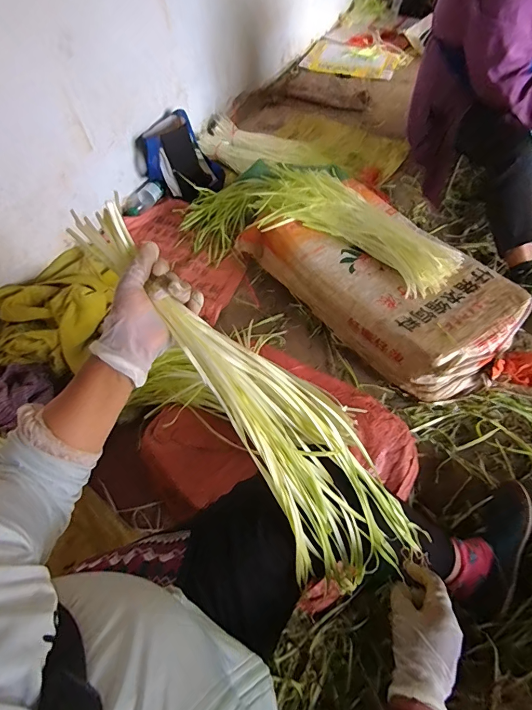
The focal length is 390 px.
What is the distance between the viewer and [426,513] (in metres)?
0.758

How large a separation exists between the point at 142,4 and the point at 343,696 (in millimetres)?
1733

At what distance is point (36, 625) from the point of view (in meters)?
0.206

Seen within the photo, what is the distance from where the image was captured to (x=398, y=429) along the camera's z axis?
756 mm

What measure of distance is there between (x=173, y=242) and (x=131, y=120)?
0.400 metres

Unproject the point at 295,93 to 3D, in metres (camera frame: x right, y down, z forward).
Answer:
(0.136, -1.206, 1.795)

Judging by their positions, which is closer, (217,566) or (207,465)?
(217,566)

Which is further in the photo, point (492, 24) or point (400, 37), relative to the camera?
point (400, 37)

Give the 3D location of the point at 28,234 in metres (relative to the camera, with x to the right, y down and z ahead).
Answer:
(-0.637, -0.322, 1.040)

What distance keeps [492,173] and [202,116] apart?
1059mm

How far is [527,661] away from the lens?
577mm

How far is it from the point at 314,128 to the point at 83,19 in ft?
3.022

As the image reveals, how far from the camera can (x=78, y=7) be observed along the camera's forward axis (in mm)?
981

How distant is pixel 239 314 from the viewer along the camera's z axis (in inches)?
42.75

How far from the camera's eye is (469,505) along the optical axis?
0.773 meters

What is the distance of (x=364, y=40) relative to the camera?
2136mm

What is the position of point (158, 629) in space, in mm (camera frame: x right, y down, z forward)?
(-78, 199, 281)

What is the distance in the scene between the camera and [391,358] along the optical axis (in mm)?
880

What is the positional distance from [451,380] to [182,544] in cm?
65.9

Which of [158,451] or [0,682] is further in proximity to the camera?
[158,451]

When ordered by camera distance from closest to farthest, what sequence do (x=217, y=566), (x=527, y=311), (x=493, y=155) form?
(x=217, y=566) < (x=527, y=311) < (x=493, y=155)

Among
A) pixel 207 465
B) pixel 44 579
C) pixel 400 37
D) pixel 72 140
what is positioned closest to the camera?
pixel 44 579

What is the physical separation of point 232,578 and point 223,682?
174mm
